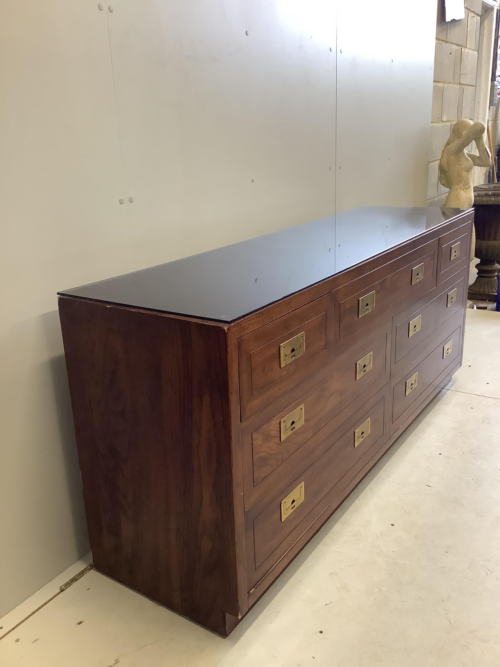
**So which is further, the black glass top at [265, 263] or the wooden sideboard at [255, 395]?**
the black glass top

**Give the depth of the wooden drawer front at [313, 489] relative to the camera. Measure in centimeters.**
264.7 centimeters

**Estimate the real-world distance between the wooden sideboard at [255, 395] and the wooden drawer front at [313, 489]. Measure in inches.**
20.7 inches

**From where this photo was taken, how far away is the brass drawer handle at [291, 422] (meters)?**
2.456 meters

